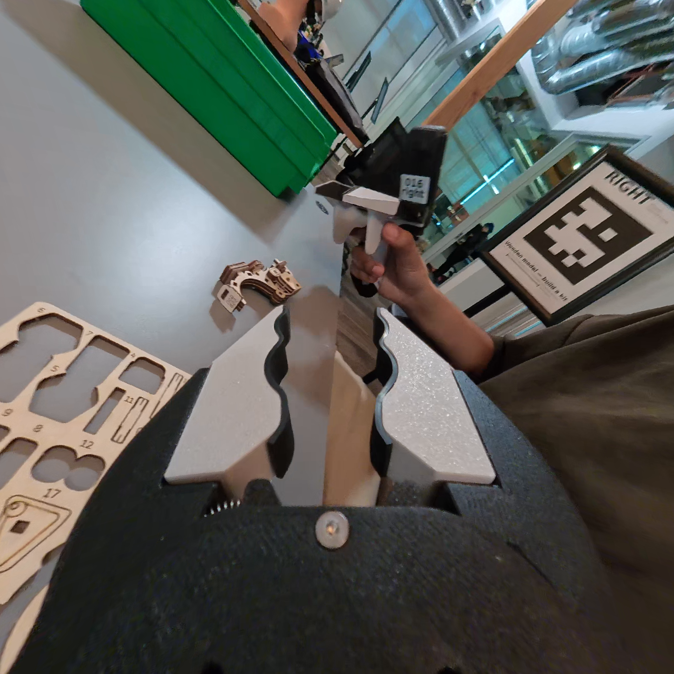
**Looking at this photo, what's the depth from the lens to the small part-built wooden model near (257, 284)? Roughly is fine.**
237mm

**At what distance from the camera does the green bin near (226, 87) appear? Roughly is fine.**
328mm

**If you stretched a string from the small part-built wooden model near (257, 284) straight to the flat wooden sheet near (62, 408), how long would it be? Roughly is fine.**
151mm

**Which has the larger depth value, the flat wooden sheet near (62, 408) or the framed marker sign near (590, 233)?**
the framed marker sign

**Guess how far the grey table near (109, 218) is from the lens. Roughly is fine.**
178mm

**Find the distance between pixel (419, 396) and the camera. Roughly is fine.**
83mm

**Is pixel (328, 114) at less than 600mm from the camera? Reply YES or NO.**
NO

